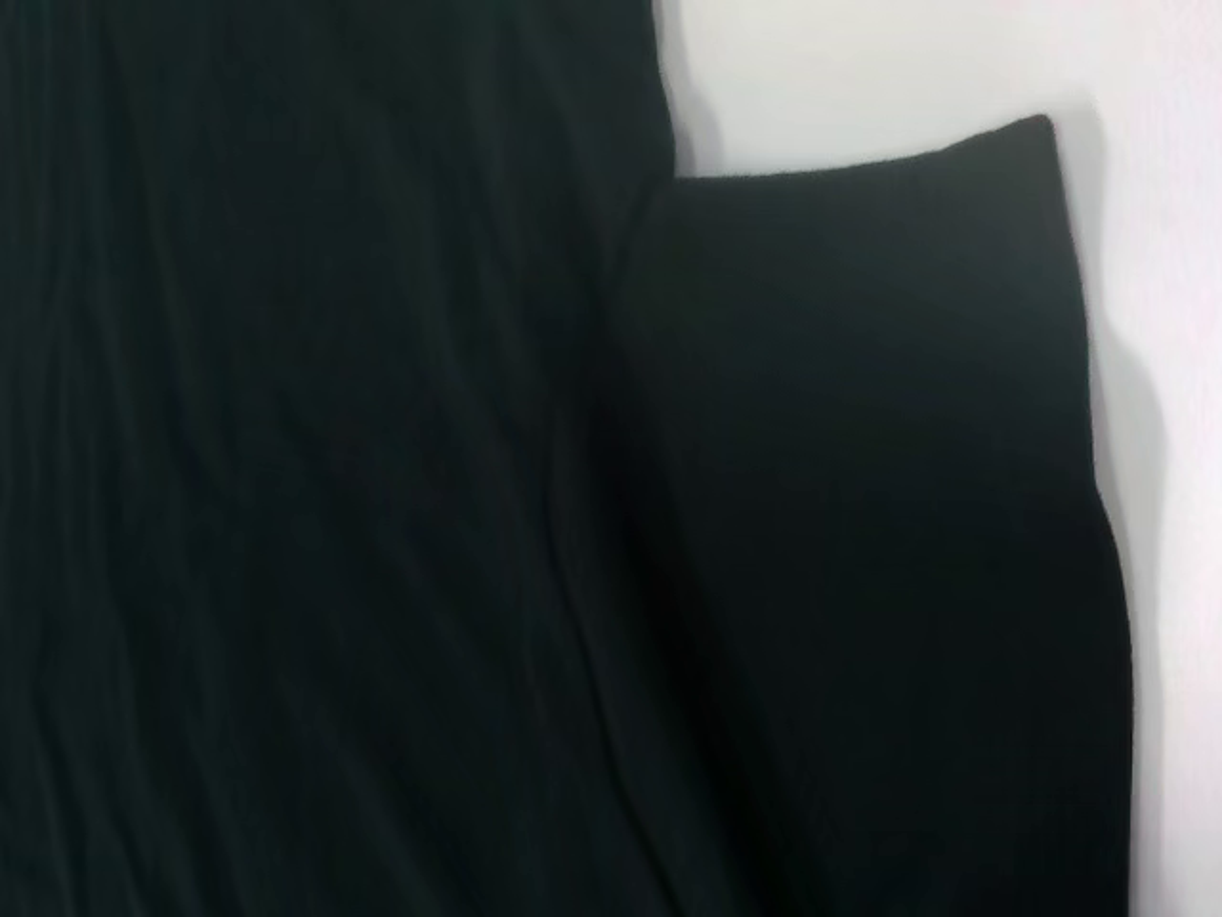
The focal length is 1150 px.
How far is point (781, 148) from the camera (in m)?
0.242
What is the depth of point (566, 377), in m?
0.263
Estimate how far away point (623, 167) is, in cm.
26.4
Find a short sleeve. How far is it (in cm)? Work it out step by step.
Location: (898, 480)
Opposite edges: (679, 574), (1104, 513)
Apparent size = √((1104 - 679)² + (574 - 513)²) = 429 px
Actual size ≈ 8.2 cm
Distance = focal length × actual size / apparent size = 1150 × 8.2 / 429 = 22.0 cm
